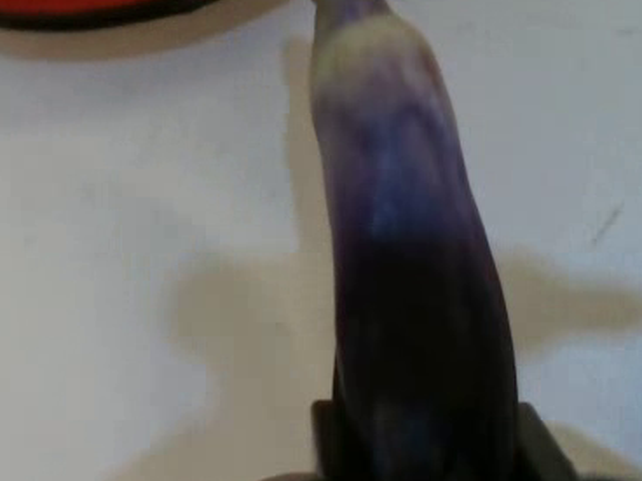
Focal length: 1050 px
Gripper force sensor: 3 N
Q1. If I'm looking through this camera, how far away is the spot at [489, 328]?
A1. 16.2cm.

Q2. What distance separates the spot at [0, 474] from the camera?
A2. 28.1cm.

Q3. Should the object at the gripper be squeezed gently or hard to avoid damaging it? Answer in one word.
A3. Gently

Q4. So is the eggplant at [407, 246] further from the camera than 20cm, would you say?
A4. No.

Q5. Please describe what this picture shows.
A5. A dark purple eggplant sits between the gripper's jaws over a white surface with shadows on it, and part of a red object with a black edge shows at the top left.

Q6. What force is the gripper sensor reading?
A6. The gripper force sensor reads 3 N.

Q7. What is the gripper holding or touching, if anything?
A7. A dark purple eggplant

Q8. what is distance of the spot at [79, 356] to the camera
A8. 28.0cm.

